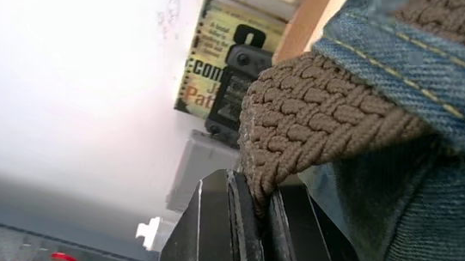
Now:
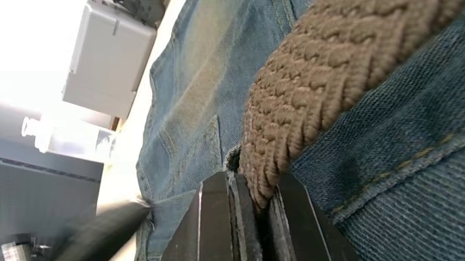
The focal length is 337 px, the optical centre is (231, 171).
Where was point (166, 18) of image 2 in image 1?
hidden
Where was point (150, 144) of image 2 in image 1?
hidden
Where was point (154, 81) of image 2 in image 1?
hidden
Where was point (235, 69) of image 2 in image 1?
hidden
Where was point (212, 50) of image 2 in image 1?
hidden
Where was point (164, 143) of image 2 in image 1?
hidden
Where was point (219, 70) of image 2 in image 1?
hidden
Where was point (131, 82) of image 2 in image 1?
hidden
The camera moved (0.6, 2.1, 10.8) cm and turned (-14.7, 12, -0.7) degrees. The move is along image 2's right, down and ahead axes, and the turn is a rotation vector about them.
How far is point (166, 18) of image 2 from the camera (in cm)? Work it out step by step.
In image 1: hidden, so can't triangulate
Depth ≈ 53.8 cm
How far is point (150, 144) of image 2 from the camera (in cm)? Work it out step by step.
In image 1: hidden, so can't triangulate
Depth ≈ 35.5 cm
